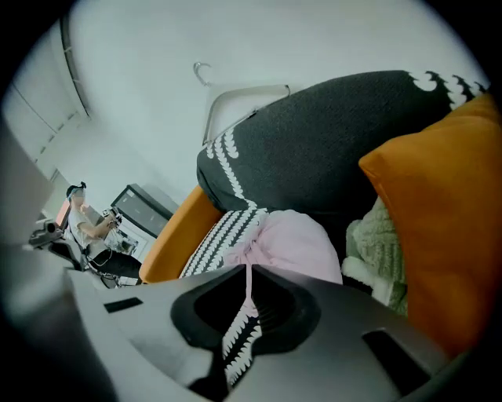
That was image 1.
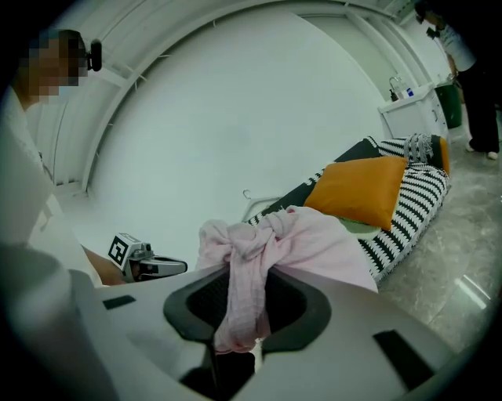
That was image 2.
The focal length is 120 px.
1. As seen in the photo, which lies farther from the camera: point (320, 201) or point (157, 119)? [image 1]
Point (157, 119)
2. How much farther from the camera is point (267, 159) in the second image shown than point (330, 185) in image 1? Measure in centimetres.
62.3 cm
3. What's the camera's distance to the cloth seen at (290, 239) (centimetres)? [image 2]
Around 10.1 cm
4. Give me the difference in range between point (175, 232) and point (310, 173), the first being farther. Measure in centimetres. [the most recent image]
Around 23.3 cm
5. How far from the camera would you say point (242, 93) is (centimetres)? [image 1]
Around 23.9 cm
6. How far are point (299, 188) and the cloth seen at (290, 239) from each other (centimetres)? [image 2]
Around 82.3 cm
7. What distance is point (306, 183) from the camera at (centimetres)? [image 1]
Around 27.4 cm
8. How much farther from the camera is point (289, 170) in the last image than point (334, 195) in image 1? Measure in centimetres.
62.2 cm
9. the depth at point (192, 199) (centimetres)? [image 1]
Around 54.3 cm
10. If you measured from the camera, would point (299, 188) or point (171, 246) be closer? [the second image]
Point (299, 188)
